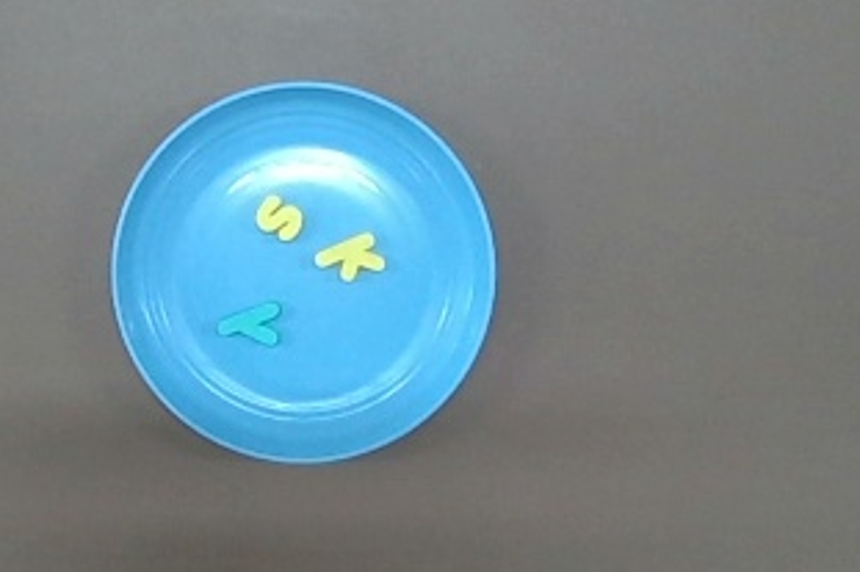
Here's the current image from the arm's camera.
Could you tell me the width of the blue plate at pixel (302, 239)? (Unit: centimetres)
19.6
